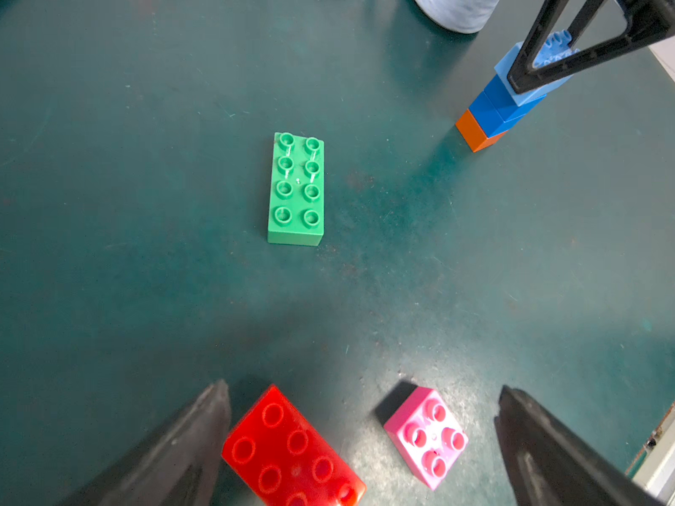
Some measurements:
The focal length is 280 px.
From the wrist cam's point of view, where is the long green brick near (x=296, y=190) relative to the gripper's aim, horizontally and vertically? 40 mm to the left, 40 mm up
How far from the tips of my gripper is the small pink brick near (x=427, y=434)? about 69 mm
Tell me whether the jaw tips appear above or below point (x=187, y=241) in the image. below
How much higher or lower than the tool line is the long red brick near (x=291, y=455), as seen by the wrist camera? 46 mm down
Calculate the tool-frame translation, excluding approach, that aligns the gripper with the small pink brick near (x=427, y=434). 32 mm to the right, 56 mm down
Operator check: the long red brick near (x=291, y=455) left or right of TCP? left
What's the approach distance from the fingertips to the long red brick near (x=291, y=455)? about 11 mm
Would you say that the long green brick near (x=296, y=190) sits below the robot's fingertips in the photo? no
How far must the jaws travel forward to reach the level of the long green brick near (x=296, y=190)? about 103 mm
